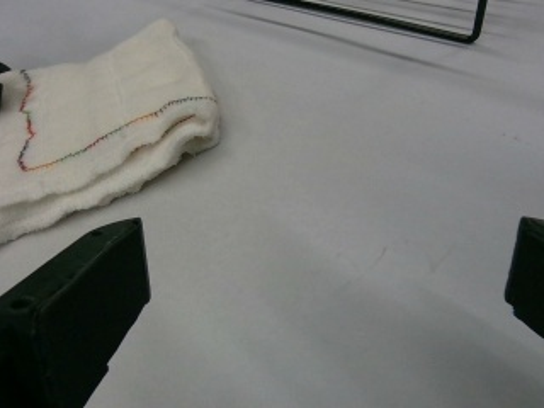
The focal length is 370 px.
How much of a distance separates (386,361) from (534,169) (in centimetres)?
10.0

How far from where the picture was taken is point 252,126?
204 mm

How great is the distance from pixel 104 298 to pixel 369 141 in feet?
0.455

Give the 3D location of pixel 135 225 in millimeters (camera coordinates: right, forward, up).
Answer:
(-31, 86, -5)

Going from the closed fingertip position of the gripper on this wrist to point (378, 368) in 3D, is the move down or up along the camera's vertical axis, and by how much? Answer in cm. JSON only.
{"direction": "down", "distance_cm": 4.6}

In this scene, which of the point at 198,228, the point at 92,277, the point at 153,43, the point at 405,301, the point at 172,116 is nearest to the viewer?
the point at 92,277

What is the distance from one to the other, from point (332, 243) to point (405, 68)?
11.9 centimetres

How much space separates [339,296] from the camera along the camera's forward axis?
0.439ft

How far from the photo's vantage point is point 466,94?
17.9 centimetres

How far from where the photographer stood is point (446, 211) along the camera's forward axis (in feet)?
0.469

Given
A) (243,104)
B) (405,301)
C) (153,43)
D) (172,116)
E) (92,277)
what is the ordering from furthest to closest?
(153,43) > (243,104) > (172,116) > (405,301) > (92,277)

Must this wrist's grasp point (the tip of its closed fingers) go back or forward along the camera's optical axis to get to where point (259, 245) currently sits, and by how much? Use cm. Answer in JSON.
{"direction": "forward", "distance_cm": 4.4}

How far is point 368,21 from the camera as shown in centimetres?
24.2

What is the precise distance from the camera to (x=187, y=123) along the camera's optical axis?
192mm

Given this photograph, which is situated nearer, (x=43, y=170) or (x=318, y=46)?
(x=43, y=170)

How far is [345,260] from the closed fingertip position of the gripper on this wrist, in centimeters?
3.6

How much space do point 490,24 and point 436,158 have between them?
113mm

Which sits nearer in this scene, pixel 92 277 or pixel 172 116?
pixel 92 277

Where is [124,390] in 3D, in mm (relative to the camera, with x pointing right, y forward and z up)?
(-52, 133, -66)

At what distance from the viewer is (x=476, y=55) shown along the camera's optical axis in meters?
0.195

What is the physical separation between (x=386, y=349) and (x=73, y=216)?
0.164m

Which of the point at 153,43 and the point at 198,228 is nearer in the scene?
the point at 198,228

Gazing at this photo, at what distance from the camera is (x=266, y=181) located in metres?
0.177

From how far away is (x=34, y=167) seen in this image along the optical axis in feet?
0.673

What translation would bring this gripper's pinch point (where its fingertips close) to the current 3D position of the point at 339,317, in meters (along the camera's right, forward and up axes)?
(0.009, 0.017, -0.033)

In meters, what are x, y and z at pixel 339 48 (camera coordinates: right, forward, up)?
(0.043, 0.230, 0.098)

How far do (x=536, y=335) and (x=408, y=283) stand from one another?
0.041 meters
